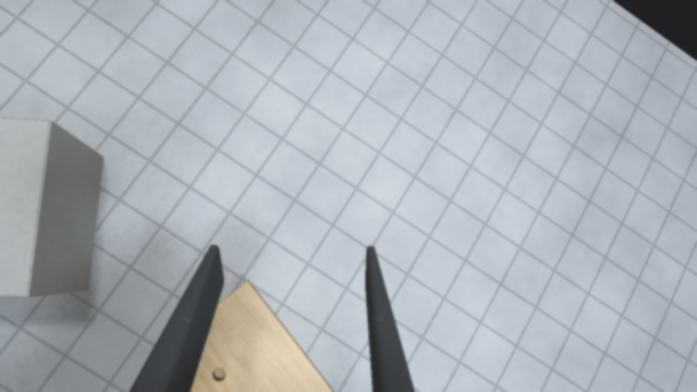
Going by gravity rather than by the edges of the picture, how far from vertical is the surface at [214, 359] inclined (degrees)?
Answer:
90°.
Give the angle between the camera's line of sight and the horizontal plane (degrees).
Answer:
77°.
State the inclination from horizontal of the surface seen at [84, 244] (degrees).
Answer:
90°.
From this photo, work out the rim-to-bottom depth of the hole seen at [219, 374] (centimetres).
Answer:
1.0 cm.
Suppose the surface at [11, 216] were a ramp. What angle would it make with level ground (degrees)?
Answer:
0°.
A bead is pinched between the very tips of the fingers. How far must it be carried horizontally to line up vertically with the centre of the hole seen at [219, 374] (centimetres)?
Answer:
6.3 cm.
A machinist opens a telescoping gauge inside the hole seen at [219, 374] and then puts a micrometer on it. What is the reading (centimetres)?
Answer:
0.7 cm.
